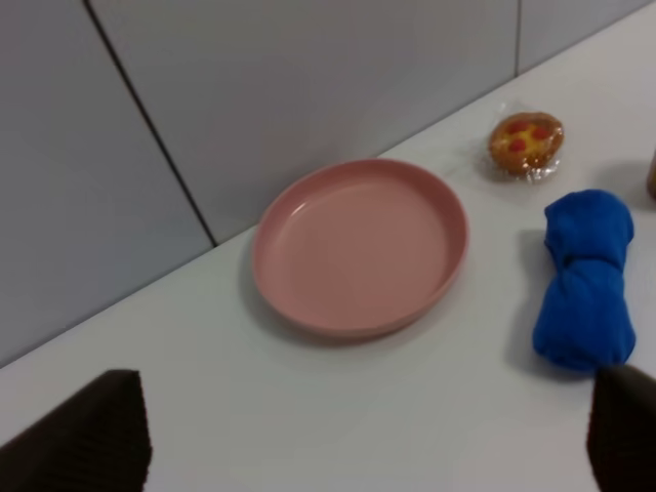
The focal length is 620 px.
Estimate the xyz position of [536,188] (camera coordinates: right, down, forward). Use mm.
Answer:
(200, -52, 599)

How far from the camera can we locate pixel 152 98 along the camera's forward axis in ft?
1.655

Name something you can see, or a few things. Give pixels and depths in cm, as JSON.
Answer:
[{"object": "plate", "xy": [359, 245], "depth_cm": 57.4}, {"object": "towel", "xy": [584, 280], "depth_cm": 45.4}, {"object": "pastry", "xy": [525, 144], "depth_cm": 59.8}]

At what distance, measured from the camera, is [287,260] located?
0.572 m

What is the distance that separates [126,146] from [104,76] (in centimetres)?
6.4

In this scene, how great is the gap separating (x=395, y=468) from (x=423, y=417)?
0.141ft

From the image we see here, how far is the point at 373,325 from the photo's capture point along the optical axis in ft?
1.591

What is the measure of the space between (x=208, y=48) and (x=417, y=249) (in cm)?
24.6

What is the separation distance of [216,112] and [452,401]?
30.8 centimetres

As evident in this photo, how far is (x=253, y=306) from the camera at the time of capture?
1.829ft

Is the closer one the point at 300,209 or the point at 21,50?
the point at 21,50

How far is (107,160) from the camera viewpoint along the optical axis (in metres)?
0.516

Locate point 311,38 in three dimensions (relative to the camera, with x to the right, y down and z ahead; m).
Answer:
(-0.014, -0.179, 0.551)

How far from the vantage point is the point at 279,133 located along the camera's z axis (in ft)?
1.949

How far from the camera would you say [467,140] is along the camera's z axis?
0.664 metres

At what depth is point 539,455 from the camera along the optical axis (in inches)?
16.73

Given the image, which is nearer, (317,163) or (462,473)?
(462,473)
